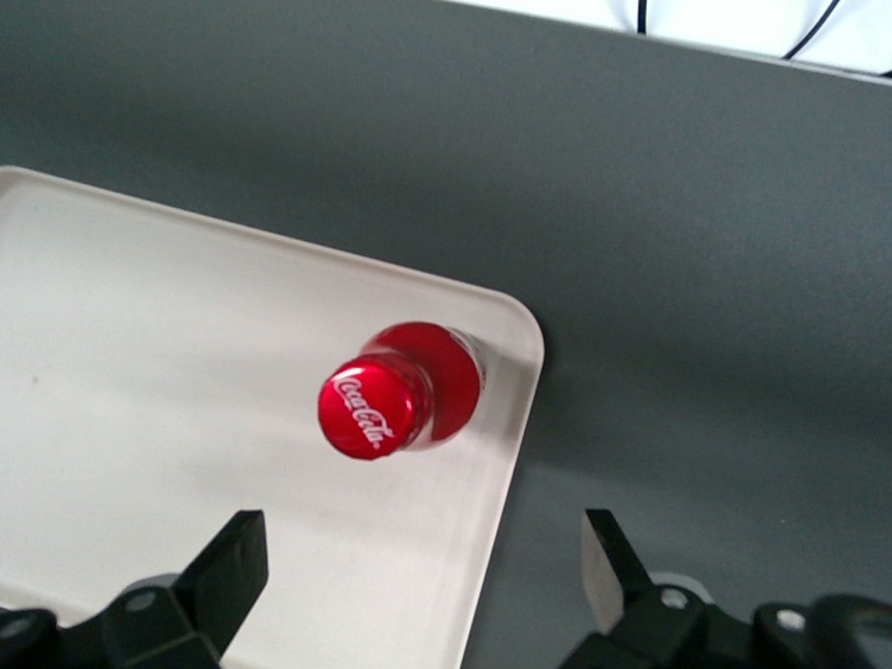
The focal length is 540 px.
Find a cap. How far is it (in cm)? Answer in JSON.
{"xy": [377, 397], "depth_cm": 17.1}
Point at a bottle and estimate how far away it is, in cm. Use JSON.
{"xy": [410, 389], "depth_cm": 17.3}
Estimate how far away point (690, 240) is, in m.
0.315
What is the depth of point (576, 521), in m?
0.316
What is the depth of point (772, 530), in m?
0.310
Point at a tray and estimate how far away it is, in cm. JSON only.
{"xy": [172, 337], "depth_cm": 33.1}
